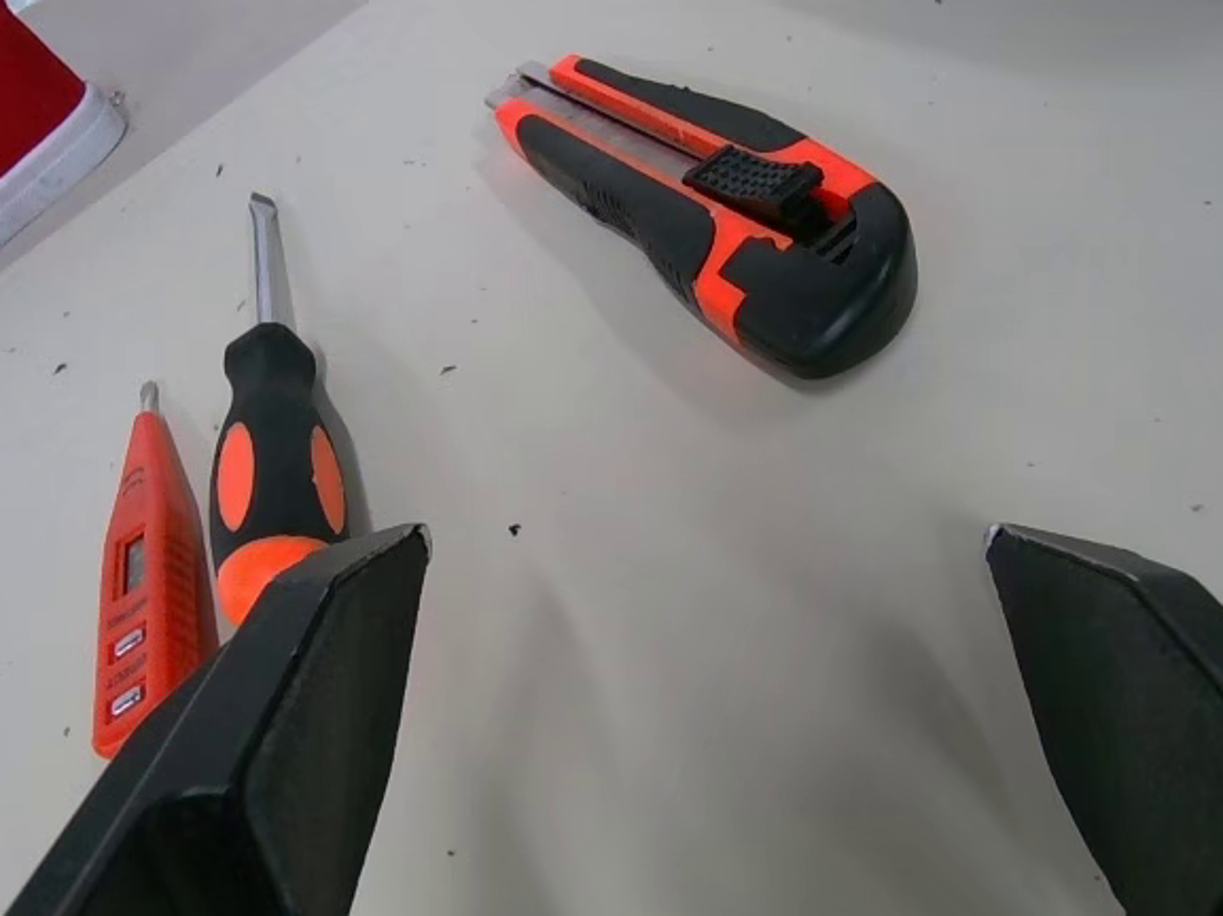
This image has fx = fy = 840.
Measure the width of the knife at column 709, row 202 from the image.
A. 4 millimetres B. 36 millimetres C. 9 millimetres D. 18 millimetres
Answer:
B. 36 millimetres
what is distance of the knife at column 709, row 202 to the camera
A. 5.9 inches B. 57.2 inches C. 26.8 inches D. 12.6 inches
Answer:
A. 5.9 inches
